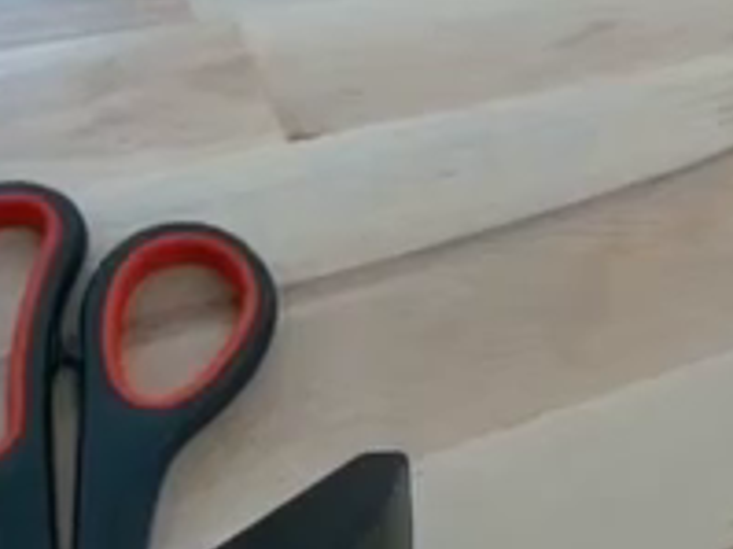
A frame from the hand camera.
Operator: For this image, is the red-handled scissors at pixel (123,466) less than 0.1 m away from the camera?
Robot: no
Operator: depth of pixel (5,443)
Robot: approximately 0.240 m
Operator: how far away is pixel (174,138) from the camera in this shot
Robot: approximately 0.296 m
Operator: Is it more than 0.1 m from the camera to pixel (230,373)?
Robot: yes
